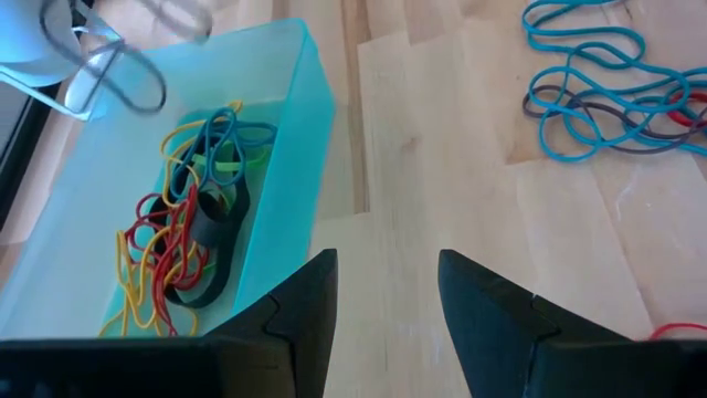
Question: Along the hand's own axes, what displacement gets it to the shallow translucent green plastic bin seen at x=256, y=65?
A. 0.09 metres to the left; 0.06 metres up; 0.20 metres forward B. 0.09 metres to the right; 0.06 metres up; 0.20 metres forward C. 0.09 metres to the right; 0.06 metres down; 0.20 metres forward D. 0.09 metres to the left; 0.06 metres down; 0.20 metres forward
Answer: A.

